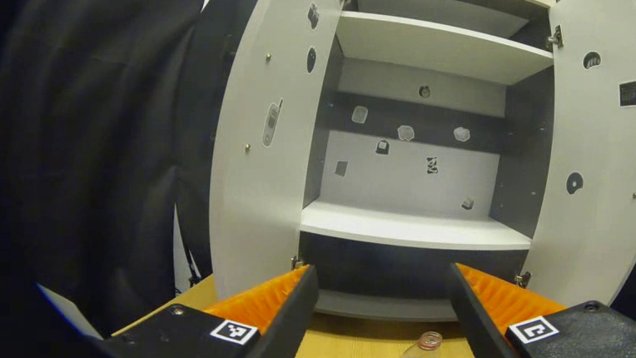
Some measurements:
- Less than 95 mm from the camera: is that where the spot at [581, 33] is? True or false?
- False.
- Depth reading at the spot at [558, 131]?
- Around 335 mm.
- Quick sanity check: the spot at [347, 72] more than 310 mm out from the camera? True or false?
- True.
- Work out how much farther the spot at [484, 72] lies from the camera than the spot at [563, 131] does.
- Around 218 mm.
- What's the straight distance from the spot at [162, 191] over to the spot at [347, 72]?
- Around 804 mm.
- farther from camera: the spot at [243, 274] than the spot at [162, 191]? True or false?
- False.
